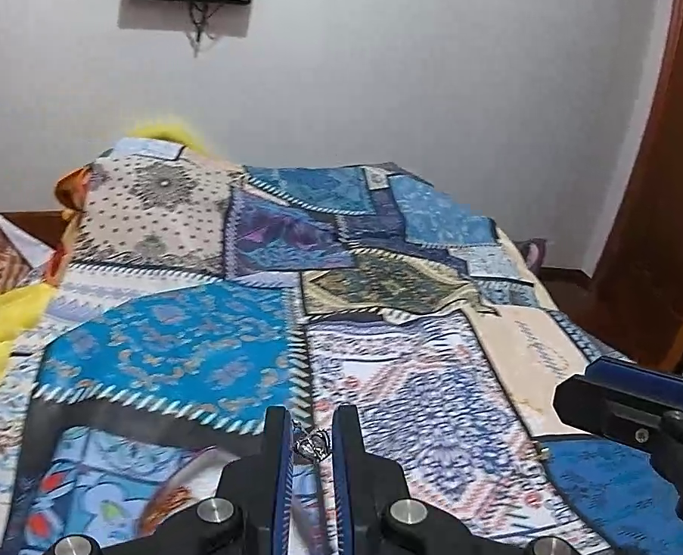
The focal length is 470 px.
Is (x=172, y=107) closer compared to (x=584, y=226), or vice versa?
(x=172, y=107)

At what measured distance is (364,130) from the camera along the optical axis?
5.207 feet

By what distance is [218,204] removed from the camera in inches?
27.14

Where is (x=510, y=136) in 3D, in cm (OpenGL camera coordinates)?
(69.7, 58.0, -176.2)

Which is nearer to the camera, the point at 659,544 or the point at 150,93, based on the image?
the point at 659,544

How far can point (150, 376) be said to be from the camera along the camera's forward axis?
1.071 ft

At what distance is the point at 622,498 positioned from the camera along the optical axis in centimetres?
24.3

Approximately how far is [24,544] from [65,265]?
466 millimetres

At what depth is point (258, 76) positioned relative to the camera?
54.51 inches

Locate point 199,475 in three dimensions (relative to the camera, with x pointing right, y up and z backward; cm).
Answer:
(-8.4, -11.8, -25.0)

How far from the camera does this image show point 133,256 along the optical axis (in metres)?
0.588

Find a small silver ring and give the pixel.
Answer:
(313, 445)

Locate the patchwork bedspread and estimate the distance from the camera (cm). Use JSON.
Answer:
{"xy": [192, 346], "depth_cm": 38.2}

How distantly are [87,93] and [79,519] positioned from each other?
4.614ft

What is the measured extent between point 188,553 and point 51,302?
1.821ft

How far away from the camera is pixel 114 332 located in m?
0.350

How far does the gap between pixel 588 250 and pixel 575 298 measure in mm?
287

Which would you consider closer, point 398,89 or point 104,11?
point 104,11

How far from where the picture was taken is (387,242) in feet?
2.592
